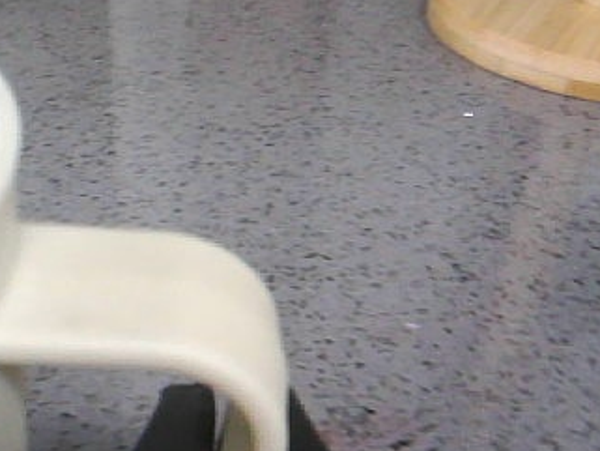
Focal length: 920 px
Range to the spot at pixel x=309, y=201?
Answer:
10.1 inches
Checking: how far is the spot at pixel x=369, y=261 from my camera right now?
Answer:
9.3 inches
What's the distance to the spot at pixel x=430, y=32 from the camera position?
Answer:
14.3 inches
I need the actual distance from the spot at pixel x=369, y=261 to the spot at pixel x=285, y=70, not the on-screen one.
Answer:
4.4 inches
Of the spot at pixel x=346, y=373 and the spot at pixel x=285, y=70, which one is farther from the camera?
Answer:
the spot at pixel x=285, y=70
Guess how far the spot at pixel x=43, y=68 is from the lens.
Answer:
12.3 inches
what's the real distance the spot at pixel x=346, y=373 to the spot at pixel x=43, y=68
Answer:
6.7 inches
